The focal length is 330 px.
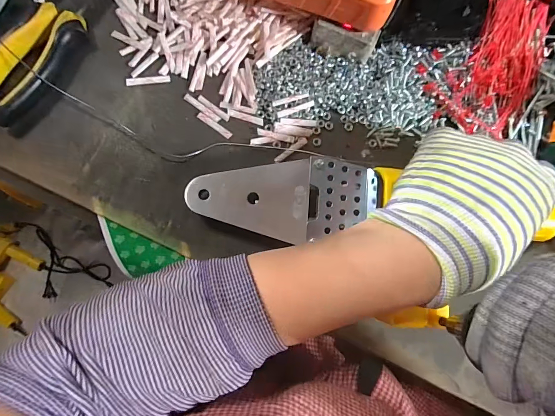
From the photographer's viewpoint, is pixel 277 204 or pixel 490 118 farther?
pixel 490 118

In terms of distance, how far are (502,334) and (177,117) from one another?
0.265 meters

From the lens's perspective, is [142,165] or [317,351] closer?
[142,165]

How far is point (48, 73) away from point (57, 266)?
0.913 metres

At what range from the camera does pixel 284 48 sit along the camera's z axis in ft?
0.961

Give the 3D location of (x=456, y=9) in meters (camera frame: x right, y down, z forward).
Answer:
(0.151, -0.168, 0.290)

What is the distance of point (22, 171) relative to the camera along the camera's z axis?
0.867 feet

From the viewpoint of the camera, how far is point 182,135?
0.285 meters

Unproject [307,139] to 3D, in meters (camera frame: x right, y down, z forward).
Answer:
(0.025, -0.059, 0.287)

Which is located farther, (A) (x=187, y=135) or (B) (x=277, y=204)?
(A) (x=187, y=135)

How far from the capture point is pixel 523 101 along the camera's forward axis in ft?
0.966

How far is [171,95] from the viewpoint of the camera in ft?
0.937

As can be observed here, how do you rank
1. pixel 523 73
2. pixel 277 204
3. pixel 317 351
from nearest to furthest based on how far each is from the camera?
pixel 277 204 < pixel 523 73 < pixel 317 351

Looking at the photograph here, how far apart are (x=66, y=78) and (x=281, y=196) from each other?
20.1 centimetres

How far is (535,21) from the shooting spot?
0.900 feet

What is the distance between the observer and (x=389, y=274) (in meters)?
0.180

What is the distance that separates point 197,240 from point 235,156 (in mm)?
77

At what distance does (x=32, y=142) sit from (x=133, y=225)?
0.105 metres

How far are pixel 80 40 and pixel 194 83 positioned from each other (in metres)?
0.096

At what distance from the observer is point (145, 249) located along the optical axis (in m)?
0.269

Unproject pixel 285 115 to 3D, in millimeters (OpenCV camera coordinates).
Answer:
(6, -78, 285)

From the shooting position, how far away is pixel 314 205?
0.252 meters

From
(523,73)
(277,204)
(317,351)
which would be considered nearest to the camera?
(277,204)
